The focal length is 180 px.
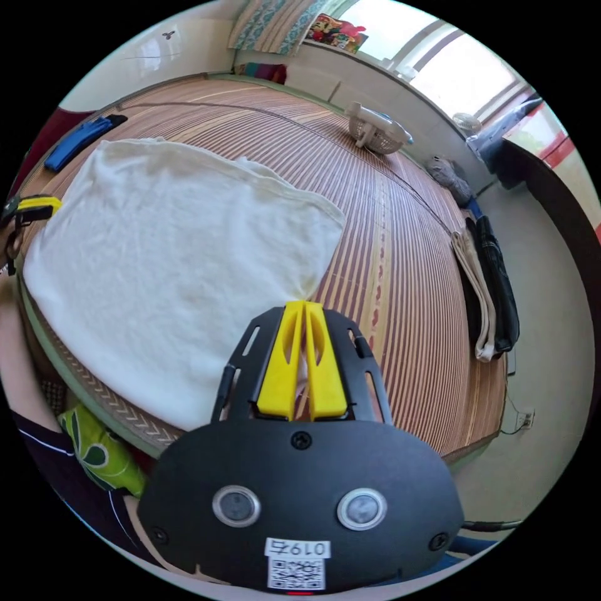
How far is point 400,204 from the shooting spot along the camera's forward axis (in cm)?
51.0

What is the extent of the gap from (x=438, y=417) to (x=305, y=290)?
1.437ft

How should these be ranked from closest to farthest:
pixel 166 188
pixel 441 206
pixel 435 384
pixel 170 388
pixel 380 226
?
pixel 170 388 < pixel 166 188 < pixel 435 384 < pixel 380 226 < pixel 441 206

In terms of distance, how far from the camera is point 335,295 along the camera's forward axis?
0.972ft

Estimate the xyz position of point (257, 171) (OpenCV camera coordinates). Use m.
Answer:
(-0.094, -0.279, 0.300)

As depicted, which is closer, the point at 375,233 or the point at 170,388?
the point at 170,388

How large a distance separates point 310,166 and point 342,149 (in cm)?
31.3

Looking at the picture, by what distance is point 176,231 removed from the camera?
22.7cm

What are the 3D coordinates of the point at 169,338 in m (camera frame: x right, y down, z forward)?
(-0.180, 0.045, 0.195)

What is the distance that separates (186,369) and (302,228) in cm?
28.8

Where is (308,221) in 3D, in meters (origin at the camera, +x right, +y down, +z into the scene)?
(0.011, -0.156, 0.307)

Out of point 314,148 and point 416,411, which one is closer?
point 416,411

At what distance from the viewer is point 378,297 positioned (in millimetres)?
328

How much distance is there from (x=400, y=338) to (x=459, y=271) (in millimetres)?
580

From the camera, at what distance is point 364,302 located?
31.3 centimetres

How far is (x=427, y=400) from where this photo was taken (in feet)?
0.97

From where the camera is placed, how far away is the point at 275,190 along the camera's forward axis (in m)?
0.30

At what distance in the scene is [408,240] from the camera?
440 mm

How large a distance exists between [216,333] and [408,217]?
0.65 meters

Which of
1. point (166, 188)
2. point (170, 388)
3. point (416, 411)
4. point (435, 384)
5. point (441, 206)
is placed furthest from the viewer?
point (441, 206)

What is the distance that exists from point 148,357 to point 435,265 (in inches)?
28.56

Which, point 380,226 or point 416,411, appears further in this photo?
point 380,226

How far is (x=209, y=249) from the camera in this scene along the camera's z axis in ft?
0.79
